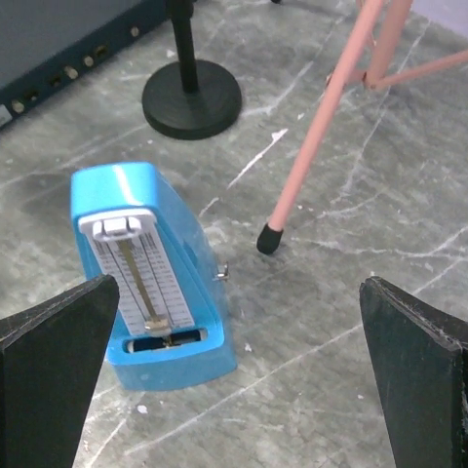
Would turning the camera to the right make the pink music stand at pixel 345,75 drift toward the edge of the frame?
Options: yes | no
no
To back away from the pink music stand at pixel 345,75, should the gripper move toward the left or right side of the image?
Options: left | right
left
